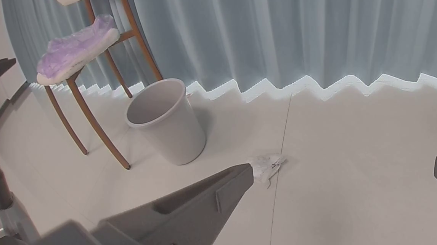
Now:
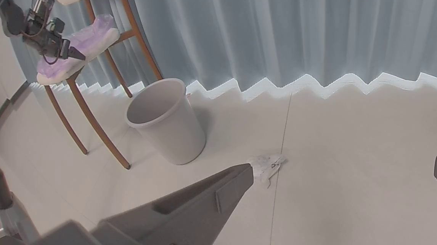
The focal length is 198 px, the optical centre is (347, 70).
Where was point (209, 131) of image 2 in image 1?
[209, 132]
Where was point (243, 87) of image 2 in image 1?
[242, 88]
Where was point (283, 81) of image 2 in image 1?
[283, 82]
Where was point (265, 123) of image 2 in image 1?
[265, 124]
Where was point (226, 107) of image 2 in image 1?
[226, 107]
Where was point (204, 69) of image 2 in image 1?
[204, 69]
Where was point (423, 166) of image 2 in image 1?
[423, 166]
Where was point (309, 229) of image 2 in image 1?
[309, 230]
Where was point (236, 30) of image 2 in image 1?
[236, 31]
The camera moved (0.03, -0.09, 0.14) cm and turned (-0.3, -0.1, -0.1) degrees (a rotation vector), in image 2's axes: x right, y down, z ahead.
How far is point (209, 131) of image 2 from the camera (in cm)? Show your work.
In image 1: (209, 132)
Lens distortion: too large to triangulate
Depth by eye ≈ 67.7 cm
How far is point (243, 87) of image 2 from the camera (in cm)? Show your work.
In image 1: (242, 88)
Lens distortion: too large to triangulate
Depth by eye ≈ 84.4 cm
